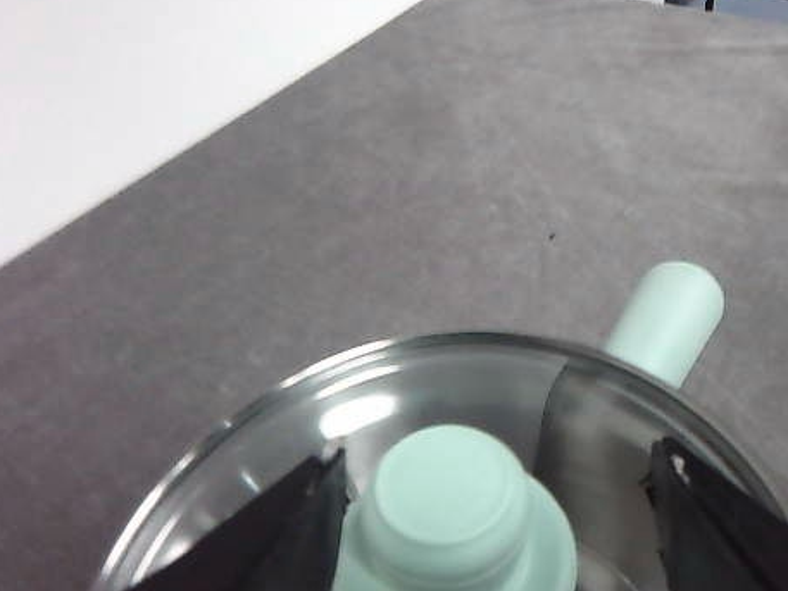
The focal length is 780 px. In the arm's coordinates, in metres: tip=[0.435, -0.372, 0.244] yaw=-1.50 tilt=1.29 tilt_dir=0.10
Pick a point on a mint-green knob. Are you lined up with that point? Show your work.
Mint-green knob: at (452, 545)
Going straight down, the gripper lands at: (521, 572)
Offset right in the picture ≈ -0.011 m
Offset up in the picture ≈ 0.000 m
Picture right, in the arm's axes = (cos(yaw), sin(yaw)) = (cos(-1.50), sin(-1.50)) = (0.071, -0.997)
Picture up, in the arm's axes = (-sin(yaw), cos(yaw)) = (0.997, 0.071)
Move = offset right × picture right + offset up × picture up = -0.011 × (0.071, -0.997) + 0.000 × (0.997, 0.071) = (-0.001, 0.011) m
Goal = tip + move = (0.435, -0.372) + (-0.001, 0.011) = (0.434, -0.361) m
Distance to move = √((-0.001)² + 0.011²) = 0.011 m
Lined up (within 0.02 m)? 0.011 < 0.02, so yes
